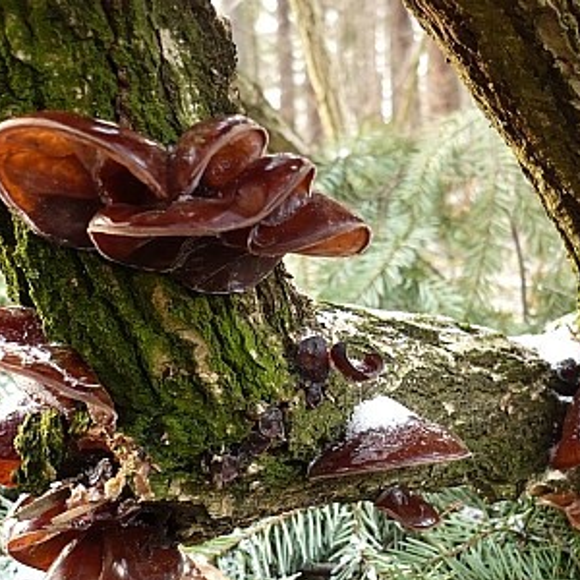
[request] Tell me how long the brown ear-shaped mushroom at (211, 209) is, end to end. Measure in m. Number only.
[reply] 0.074
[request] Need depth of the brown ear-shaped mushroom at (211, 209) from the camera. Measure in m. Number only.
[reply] 0.439
